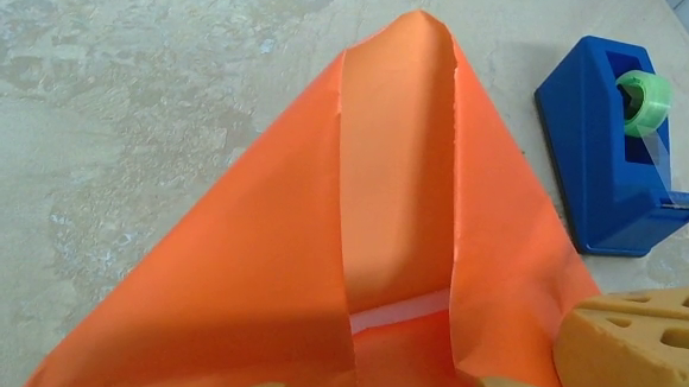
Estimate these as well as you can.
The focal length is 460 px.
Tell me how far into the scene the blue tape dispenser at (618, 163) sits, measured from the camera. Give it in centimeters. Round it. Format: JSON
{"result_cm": 31}

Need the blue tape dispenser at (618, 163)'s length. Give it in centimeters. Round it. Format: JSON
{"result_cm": 16}

